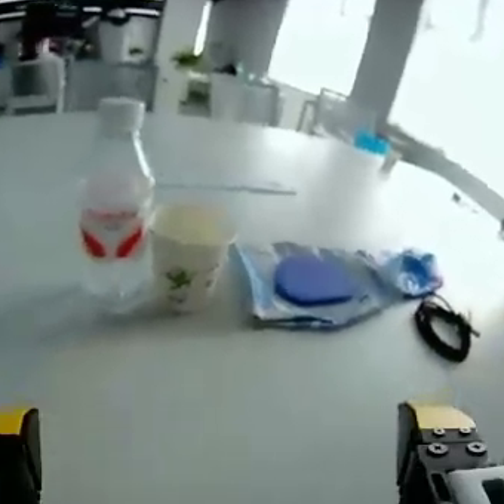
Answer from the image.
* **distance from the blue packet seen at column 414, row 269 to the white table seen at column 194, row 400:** 0.406 meters.
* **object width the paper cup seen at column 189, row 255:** 0.059 meters.
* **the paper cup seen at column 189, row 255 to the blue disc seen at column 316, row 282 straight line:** 0.176 meters.
